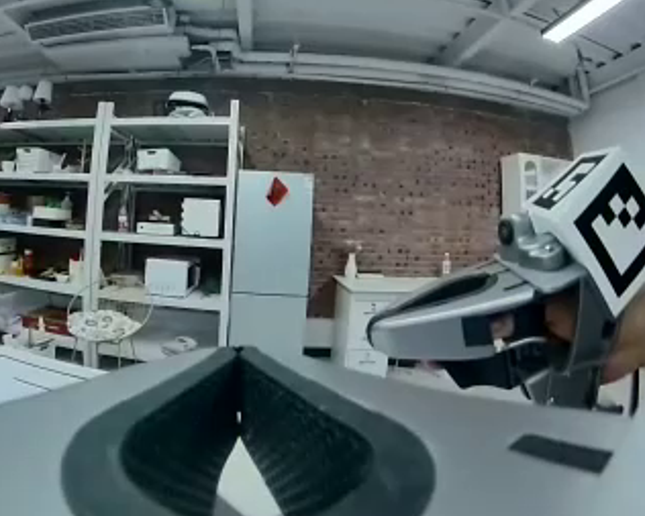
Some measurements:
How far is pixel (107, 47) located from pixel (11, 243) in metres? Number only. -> 1.90
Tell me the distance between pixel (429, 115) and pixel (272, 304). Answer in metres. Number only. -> 2.32
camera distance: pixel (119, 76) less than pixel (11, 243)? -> no
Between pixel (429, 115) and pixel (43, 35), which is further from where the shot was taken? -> pixel (429, 115)
